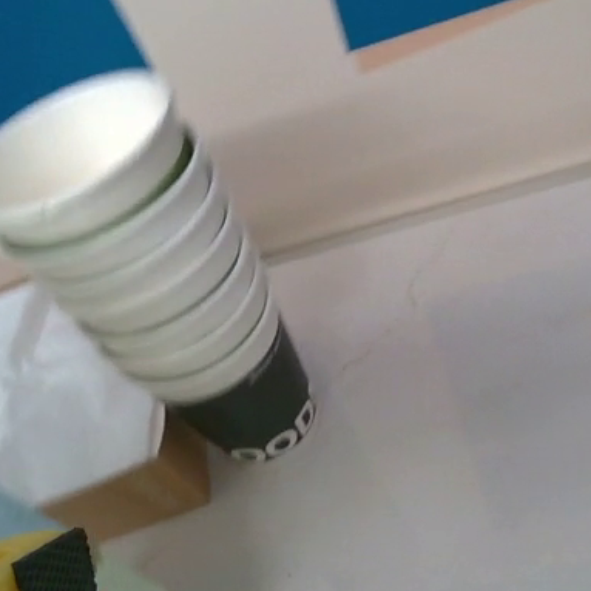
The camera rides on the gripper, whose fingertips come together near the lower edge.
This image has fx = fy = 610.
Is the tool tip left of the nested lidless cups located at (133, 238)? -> no
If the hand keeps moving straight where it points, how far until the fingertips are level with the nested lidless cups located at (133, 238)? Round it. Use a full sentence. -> The fingertips would draw level with the nested lidless cups located at (133, 238) after a forward move of 6 in.
